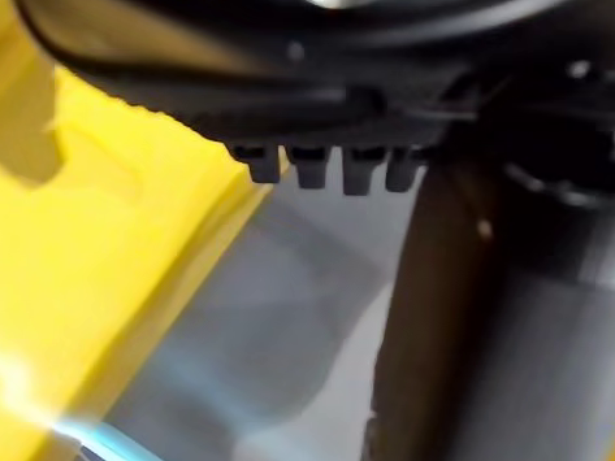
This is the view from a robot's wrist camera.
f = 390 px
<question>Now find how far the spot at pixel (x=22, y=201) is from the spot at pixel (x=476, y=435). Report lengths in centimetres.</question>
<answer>16.8 cm</answer>
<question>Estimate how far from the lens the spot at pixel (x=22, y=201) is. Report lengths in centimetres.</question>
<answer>15.0 cm</answer>
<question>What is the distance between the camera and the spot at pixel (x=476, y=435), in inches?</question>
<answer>1.8 in</answer>
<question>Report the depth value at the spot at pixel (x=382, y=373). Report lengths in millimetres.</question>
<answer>63 mm</answer>
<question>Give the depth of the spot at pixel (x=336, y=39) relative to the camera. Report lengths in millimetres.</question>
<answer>45 mm</answer>
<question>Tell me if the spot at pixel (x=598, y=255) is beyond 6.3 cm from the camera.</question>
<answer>No</answer>
